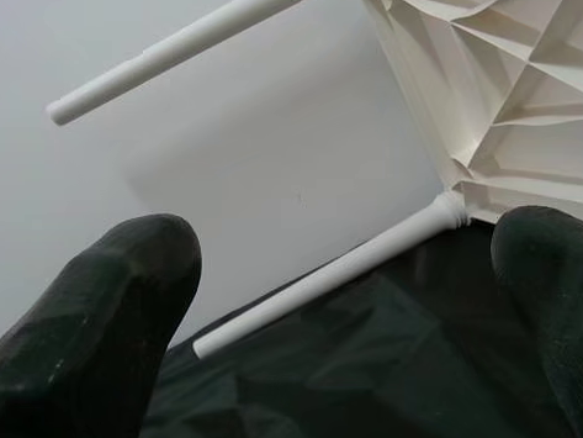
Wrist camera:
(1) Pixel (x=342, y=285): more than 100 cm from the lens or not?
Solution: no
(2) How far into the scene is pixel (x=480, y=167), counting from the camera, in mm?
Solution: Around 486 mm.
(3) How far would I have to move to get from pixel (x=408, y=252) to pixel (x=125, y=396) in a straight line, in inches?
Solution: Straight line: 20.0 in.
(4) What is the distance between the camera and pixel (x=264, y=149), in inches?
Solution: Depth: 23.2 in.
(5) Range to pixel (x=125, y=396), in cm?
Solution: 7.2 cm from the camera.
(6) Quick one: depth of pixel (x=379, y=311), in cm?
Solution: It's 50.2 cm away.
